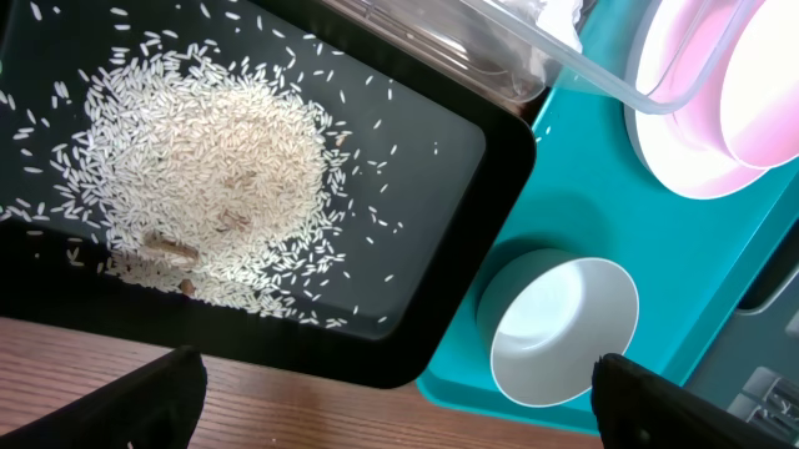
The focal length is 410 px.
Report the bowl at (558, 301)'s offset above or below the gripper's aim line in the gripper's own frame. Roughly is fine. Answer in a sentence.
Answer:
You'd move 5 inches down.
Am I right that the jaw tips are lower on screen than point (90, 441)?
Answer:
No.
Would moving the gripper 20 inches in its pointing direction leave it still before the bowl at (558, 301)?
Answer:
No.
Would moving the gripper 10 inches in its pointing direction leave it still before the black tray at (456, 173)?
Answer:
No.
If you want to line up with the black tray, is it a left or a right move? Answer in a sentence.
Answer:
I'm going with right.
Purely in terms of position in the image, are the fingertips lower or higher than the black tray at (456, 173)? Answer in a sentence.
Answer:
In the image, the fingertips appear lower than the black tray at (456, 173).
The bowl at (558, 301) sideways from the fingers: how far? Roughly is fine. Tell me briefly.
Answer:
Close to 5 inches right.
